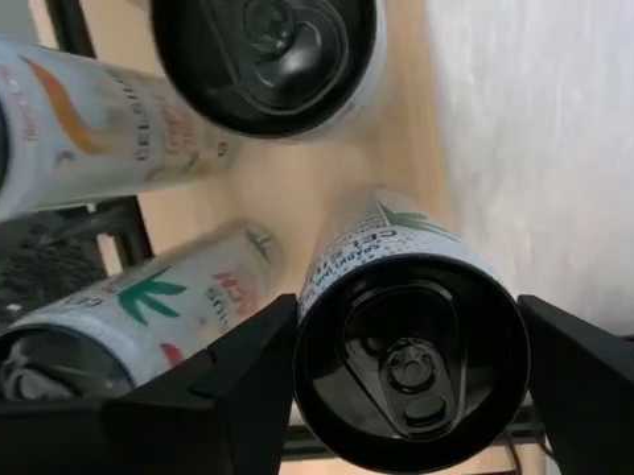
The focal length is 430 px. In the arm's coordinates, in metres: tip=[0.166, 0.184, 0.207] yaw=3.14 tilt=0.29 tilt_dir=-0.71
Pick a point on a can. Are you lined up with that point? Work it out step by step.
Can: pixel (408, 346)
Where the gripper would land: (409, 316)
Offset right in the image ~ 0.003 m
Offset up in the image ~ 0.001 m
Image right, in the arm's axes = (cos(yaw), sin(yaw)) = (cos(3.14), sin(3.14)) = (-1.000, 0.002)
Image up, in the arm's axes = (-sin(yaw), cos(yaw)) = (-0.002, -1.000)
Move = offset right * image right + offset up * image up = 0.003 * (-1.000, 0.002) + 0.001 * (-0.002, -1.000) = (-0.003, -0.001) m
Goal = tip + move = (0.166, 0.184) + (-0.003, -0.001) = (0.163, 0.183) m
Length of the move = sqrt((-0.003)**2 + (-0.001)**2) = 0.003 m
Lined up (within 0.02 m)? 0.003 < 0.02, so yes
